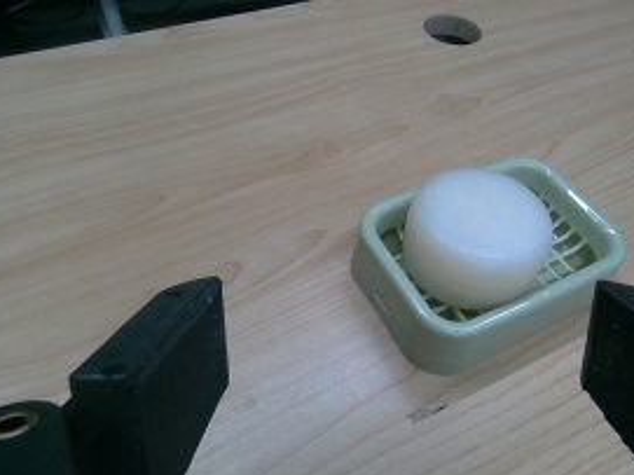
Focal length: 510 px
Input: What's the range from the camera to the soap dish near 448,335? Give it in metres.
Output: 0.212 m.
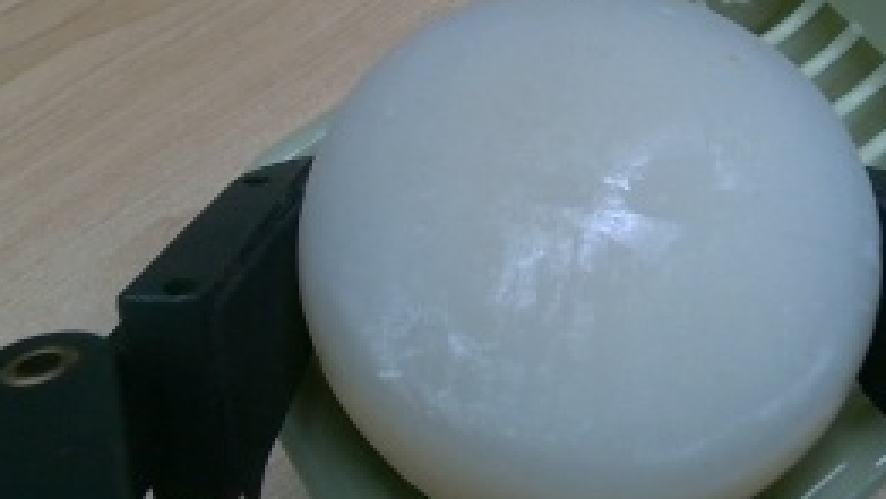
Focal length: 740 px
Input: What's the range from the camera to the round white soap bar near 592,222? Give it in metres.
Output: 0.065 m.
